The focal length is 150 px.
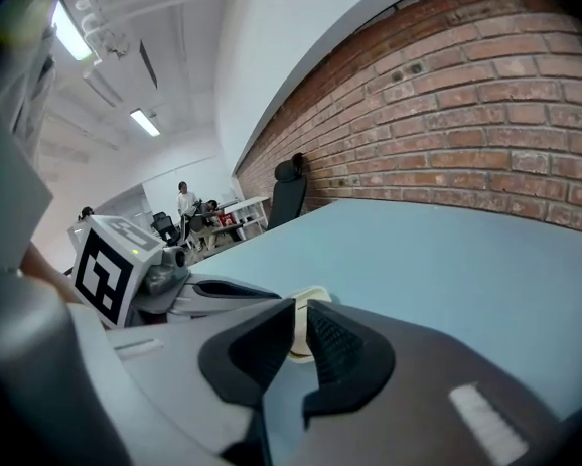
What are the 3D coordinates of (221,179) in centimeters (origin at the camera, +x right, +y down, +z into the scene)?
(-189.5, -141.3, 378.6)

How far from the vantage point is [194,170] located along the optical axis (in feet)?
11.44

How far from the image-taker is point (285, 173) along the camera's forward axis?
3.153 ft

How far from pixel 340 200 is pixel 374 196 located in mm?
183

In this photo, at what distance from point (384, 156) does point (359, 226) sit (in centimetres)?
30.6

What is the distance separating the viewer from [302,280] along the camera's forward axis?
29.6 cm

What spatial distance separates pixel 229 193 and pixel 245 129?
287.0cm

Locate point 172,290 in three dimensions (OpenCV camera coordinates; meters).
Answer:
(-0.109, 0.053, 0.119)

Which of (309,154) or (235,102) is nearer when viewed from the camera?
(309,154)

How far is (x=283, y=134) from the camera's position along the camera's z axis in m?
1.01

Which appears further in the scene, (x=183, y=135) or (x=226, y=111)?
(x=183, y=135)

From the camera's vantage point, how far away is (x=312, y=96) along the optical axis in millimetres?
610

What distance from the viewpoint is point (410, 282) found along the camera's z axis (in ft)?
0.64

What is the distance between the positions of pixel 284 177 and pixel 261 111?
20.07 inches

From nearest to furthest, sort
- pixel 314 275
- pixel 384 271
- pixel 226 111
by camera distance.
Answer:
1. pixel 384 271
2. pixel 314 275
3. pixel 226 111

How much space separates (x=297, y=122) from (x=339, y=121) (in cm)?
36.5

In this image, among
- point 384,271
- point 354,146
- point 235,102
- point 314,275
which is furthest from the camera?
point 235,102

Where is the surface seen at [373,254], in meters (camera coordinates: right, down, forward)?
(0.172, 0.046, 0.294)

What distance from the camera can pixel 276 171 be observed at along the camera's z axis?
1.07m

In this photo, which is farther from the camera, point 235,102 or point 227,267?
point 235,102

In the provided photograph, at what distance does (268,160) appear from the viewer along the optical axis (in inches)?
58.39

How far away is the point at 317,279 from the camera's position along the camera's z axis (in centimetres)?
28.4

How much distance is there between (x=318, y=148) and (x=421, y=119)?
21.41 inches
